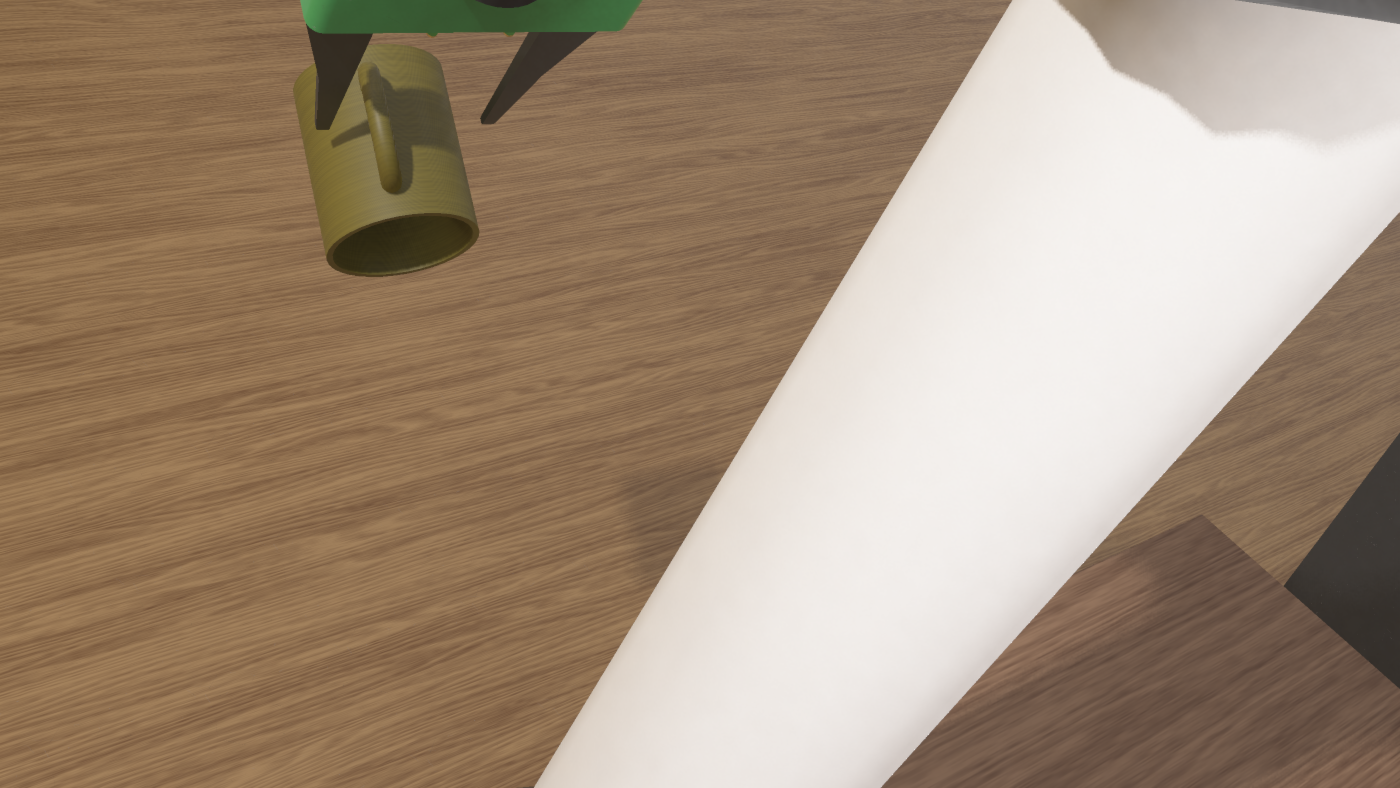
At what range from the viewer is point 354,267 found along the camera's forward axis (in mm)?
827

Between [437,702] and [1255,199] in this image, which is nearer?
[1255,199]

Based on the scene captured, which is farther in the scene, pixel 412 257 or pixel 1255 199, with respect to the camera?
pixel 412 257

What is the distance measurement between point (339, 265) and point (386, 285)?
1.583 meters

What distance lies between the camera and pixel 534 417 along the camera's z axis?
2.253 meters

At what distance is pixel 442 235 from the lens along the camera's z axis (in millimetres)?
842

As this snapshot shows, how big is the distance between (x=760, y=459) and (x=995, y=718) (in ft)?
1.824

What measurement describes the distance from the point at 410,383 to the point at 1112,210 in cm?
198.8

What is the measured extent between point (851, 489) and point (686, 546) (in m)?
0.085

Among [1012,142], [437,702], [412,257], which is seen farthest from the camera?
[437,702]

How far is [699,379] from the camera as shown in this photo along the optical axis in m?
2.442

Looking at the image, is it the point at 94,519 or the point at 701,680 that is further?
the point at 94,519

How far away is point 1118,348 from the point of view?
1.000 feet

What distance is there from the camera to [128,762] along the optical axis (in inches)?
64.59

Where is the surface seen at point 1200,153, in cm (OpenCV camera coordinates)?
(8.3, -4.0, 27.7)

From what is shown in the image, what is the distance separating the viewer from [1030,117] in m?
0.295

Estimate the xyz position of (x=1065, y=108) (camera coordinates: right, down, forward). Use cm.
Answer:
(6.3, -5.0, 28.9)

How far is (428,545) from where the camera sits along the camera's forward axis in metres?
2.002

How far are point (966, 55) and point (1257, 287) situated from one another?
11.591ft

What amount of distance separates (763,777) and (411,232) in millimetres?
495

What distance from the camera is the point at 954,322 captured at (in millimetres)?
320

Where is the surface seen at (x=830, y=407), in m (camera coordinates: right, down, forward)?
(0.028, 0.003, 0.354)

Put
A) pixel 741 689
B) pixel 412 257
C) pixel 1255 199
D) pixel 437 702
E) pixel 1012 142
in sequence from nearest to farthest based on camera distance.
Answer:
1. pixel 1255 199
2. pixel 1012 142
3. pixel 741 689
4. pixel 412 257
5. pixel 437 702
